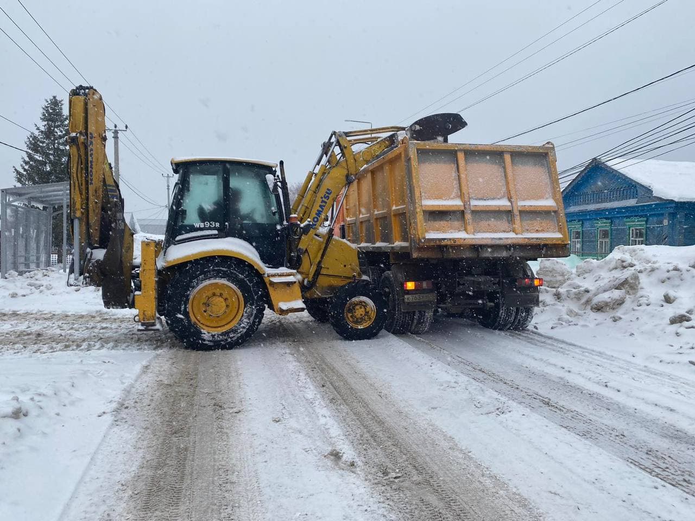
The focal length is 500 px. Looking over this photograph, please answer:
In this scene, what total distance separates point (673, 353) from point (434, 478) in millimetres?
4456

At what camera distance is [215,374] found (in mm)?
5457

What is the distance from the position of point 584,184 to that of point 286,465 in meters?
28.7

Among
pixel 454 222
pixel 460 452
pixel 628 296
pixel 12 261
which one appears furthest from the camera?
pixel 12 261

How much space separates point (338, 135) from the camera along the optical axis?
24.9 ft

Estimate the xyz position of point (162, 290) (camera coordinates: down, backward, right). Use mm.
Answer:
(409, -6777, -2519)

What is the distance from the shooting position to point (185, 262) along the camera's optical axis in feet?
21.5

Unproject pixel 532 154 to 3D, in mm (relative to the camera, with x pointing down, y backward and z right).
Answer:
(-1531, -7195, 2666)

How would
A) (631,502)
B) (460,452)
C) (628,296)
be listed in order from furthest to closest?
(628,296), (460,452), (631,502)

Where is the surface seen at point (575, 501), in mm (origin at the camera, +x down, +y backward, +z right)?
(1391, -2883, 1316)

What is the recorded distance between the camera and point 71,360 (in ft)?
19.0

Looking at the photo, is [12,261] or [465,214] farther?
[12,261]

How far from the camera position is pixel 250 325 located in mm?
6629

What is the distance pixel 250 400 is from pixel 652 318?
19.6 ft

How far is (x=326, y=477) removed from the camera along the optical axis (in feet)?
10.3

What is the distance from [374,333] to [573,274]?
5.09 metres

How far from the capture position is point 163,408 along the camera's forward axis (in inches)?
173

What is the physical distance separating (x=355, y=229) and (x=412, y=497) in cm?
756

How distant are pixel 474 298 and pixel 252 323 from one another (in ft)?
10.7

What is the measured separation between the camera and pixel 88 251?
686 cm

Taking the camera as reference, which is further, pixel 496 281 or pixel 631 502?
pixel 496 281

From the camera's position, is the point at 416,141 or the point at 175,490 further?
the point at 416,141

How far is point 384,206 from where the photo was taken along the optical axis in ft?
26.8
